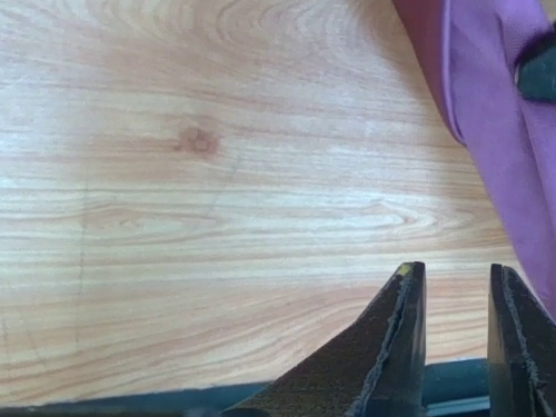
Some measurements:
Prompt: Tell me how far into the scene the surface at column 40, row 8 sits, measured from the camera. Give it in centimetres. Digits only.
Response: 27.9

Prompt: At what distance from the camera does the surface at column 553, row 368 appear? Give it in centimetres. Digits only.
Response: 8.6

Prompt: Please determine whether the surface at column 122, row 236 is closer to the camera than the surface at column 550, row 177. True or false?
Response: false

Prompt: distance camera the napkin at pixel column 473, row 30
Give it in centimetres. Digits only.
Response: 24.3

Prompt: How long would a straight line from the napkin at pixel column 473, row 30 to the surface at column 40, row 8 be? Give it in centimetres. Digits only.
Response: 15.2

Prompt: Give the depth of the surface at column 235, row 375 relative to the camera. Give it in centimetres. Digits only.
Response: 35.0

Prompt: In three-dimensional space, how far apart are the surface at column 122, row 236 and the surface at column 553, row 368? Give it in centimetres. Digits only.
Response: 24.7

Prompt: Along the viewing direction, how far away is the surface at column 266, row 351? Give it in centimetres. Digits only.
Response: 34.9

